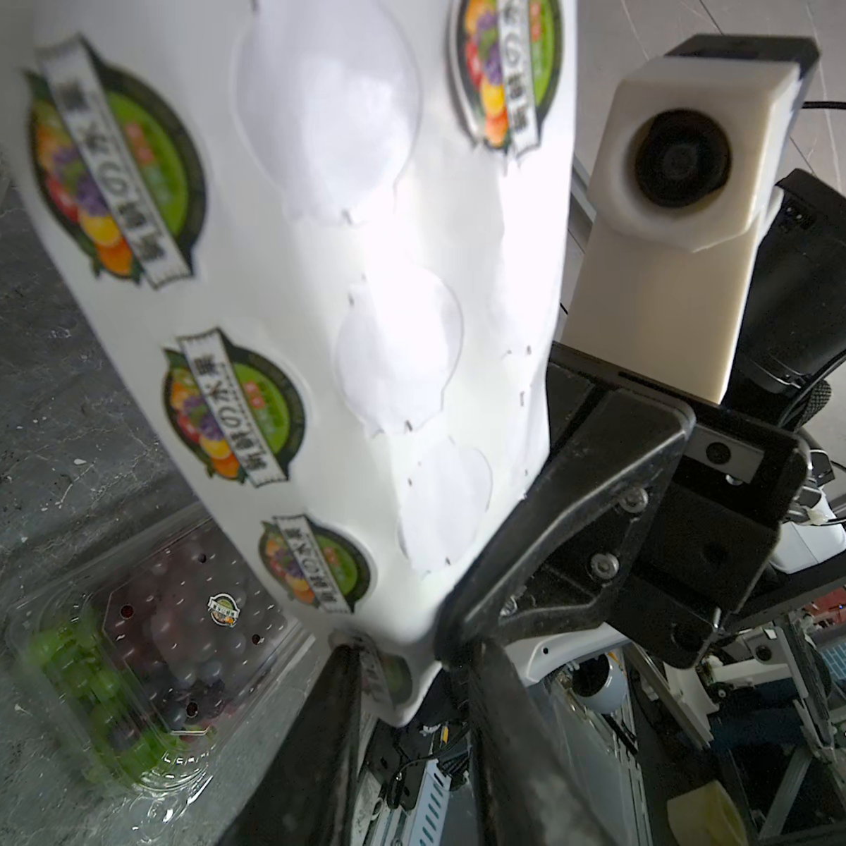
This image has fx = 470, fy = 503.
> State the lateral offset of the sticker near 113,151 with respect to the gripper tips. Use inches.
1.1 inches left
